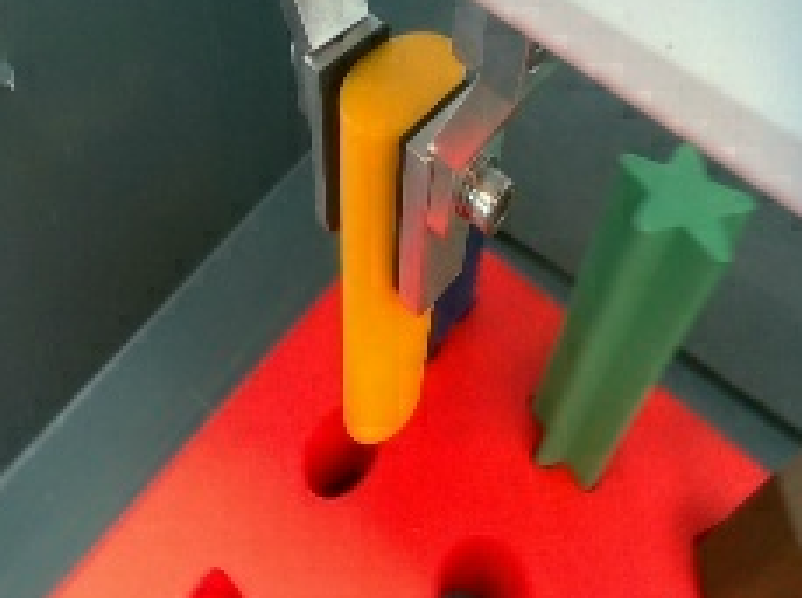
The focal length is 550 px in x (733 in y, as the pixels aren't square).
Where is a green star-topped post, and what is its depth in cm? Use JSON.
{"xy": [670, 232], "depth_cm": 14.2}
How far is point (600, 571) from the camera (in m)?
0.201
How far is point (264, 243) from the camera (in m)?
0.343
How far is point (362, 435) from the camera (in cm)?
19.8
